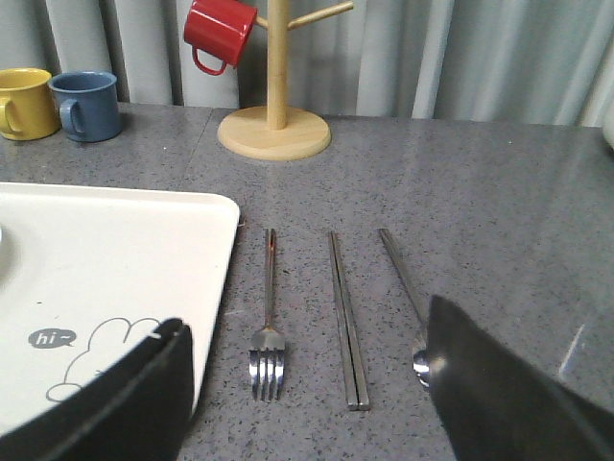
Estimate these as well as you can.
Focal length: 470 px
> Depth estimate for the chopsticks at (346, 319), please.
14.4 in
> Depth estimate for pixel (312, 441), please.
11.2 in
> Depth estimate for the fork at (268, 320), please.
14.1 in
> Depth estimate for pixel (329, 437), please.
11.3 in
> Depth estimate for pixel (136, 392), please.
3.3 in
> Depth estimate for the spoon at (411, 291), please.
15.5 in
